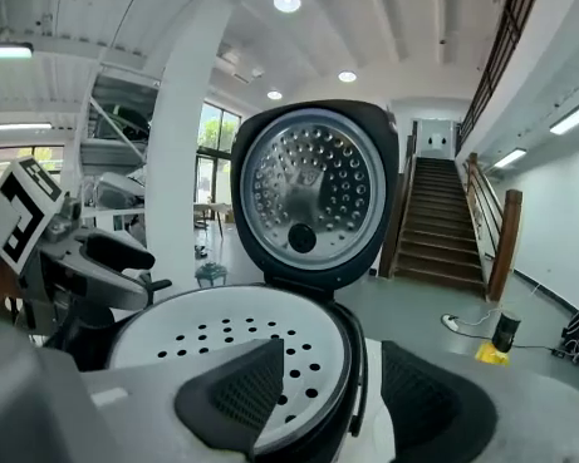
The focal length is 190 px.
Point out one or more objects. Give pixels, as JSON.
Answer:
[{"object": "tray", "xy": [221, 326]}]

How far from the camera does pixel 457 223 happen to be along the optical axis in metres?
2.335

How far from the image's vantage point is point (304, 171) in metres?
0.268

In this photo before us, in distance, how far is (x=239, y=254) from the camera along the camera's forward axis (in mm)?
3290

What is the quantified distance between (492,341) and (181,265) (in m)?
1.429

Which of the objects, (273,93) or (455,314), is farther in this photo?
(273,93)

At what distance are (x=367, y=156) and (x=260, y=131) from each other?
0.549 feet

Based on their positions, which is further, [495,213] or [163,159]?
[495,213]

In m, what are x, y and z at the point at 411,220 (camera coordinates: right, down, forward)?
(2.012, -0.221, 2.748)

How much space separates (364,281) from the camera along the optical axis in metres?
1.979

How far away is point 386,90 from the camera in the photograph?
176.36 inches

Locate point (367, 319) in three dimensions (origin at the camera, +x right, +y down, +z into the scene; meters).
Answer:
(0.594, 0.696, 1.308)

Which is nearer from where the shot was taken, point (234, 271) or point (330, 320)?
point (330, 320)

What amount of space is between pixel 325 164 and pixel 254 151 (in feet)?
0.399

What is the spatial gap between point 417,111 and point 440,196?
3.127m

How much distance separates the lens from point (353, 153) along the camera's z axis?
22.4cm

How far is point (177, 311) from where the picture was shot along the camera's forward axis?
23.0cm

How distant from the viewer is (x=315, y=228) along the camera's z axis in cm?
27.6
